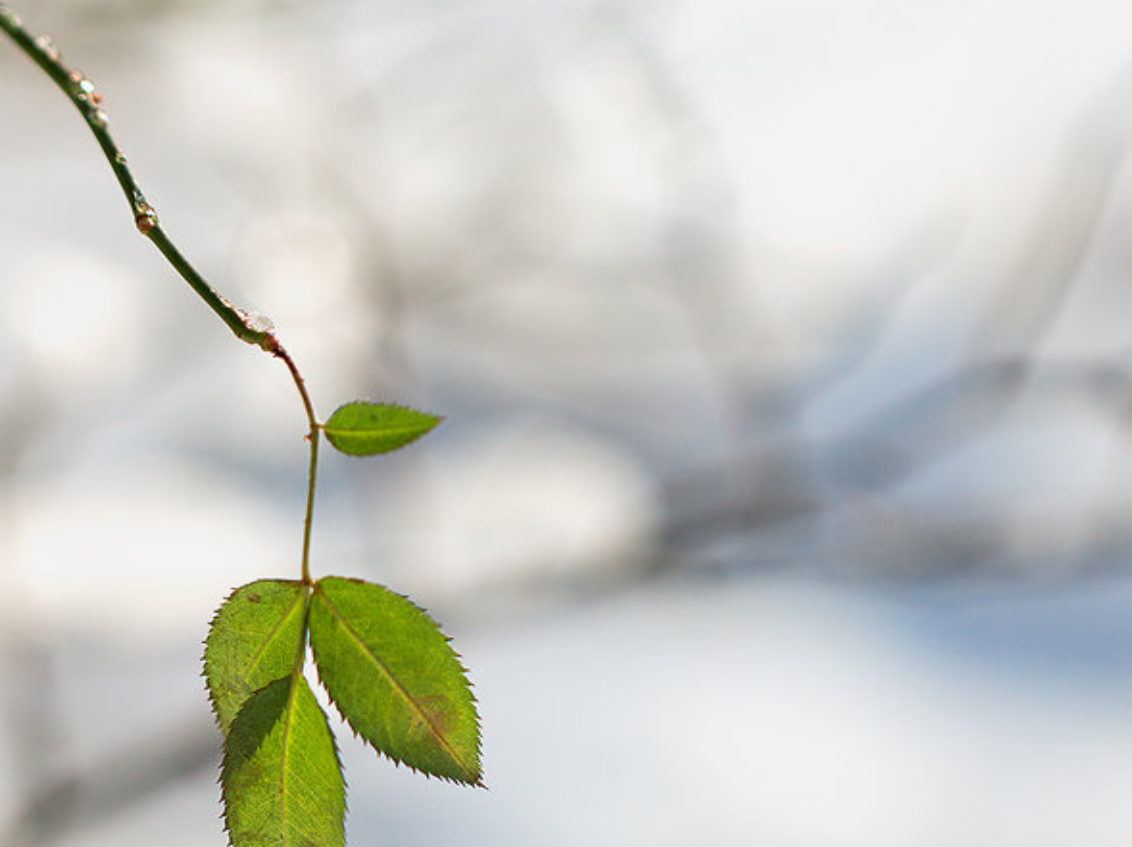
What does the leaf stem near column 310, row 459 measure across?
Answer: Around 0.1 cm.
What is the true 3D distance from the leaf stem near column 310, row 459 to the leaf cluster near column 354, row 678?
Answer: Around 2.6 cm.
Need to know how long the leaf stem near column 310, row 459 is before moving on.
Answer: Around 3.2 cm.
Find the distance between the leaf stem near column 310, row 459 and the camera.
Answer: Around 21.7 cm.
